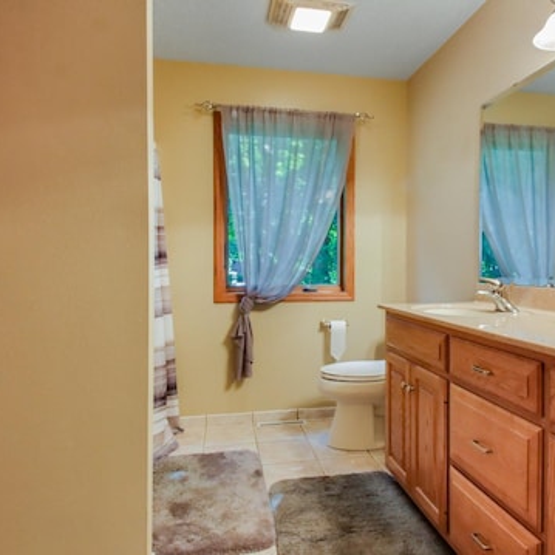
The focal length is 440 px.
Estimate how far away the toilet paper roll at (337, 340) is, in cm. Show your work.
Edge pixels: (337, 319), (337, 361)
Actual size ≈ 27.8 cm
Size in pixels = 361 - 319 = 42 px
Distance = focal length × actual size / size in pixels = 440 × 27.8 / 42 = 291.2 cm
